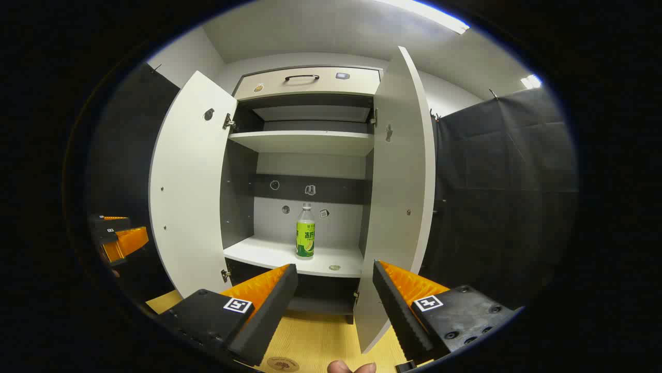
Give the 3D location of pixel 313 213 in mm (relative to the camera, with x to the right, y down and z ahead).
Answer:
(-83, 115, 730)

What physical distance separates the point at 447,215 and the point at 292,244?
3.141 feet

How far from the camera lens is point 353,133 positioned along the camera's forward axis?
42.5 centimetres

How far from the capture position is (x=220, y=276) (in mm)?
369

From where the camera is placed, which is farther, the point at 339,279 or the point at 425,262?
the point at 425,262

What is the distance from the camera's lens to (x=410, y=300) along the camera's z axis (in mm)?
71

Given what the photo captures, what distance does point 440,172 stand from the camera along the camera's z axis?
1.00 m

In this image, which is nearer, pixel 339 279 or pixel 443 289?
pixel 443 289

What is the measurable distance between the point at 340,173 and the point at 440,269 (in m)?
0.97

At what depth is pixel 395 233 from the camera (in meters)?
0.24

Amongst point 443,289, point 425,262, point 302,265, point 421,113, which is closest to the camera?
point 443,289

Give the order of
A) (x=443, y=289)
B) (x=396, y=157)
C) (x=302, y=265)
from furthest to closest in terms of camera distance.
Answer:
(x=302, y=265)
(x=396, y=157)
(x=443, y=289)

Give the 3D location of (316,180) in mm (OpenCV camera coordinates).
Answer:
(-71, -53, 729)

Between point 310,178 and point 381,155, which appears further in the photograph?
point 310,178

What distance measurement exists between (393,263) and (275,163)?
0.67m

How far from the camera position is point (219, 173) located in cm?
40.9

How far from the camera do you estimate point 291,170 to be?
2.380 ft

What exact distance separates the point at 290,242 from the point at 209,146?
54.8cm

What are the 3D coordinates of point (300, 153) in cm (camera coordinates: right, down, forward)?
(-13.8, -18.5, 69.6)

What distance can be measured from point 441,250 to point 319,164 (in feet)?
3.25

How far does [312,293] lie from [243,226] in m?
0.43

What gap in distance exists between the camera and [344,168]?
73.0 cm

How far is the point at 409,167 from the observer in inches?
8.43
